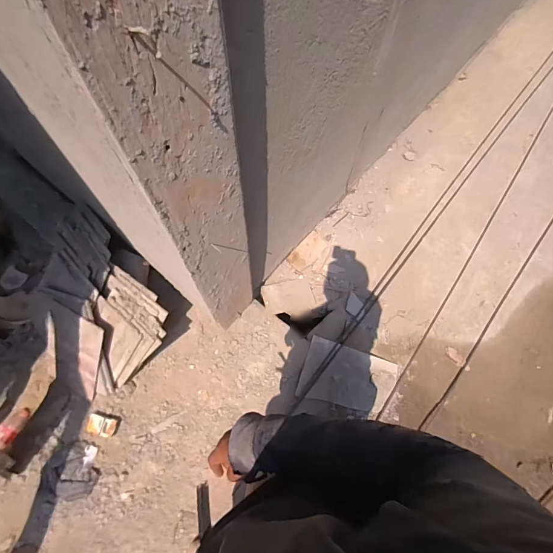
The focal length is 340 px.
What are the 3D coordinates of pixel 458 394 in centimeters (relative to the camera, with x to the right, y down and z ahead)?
(66.8, 43.3, 125.3)

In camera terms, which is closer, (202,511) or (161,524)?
(202,511)

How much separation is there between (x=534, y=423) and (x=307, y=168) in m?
1.195

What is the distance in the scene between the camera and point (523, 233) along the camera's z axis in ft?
4.838

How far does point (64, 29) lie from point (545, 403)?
1635 millimetres

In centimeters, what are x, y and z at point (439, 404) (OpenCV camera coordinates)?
(59.5, 46.7, 124.9)

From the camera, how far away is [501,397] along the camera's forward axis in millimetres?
1234

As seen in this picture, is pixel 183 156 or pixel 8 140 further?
pixel 8 140

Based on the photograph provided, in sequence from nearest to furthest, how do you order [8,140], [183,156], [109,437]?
[183,156]
[109,437]
[8,140]

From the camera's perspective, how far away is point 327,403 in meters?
1.238

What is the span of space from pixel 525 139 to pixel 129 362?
6.630 feet

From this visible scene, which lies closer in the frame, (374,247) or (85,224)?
(85,224)

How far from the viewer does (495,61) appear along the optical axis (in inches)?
72.68

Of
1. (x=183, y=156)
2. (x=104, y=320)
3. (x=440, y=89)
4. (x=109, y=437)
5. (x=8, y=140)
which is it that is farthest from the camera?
(x=440, y=89)

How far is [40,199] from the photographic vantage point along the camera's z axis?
1404mm

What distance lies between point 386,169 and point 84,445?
1.666 metres

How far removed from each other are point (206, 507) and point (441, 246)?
1.320 meters

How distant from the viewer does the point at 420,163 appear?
1638mm

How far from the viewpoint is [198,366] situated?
4.123 feet

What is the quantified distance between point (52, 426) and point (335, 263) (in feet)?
3.977

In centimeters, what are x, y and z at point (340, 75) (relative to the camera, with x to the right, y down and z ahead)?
(15.0, -47.0, 80.0)

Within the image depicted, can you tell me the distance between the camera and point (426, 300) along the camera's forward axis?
1388 millimetres

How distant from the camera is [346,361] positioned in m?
1.267
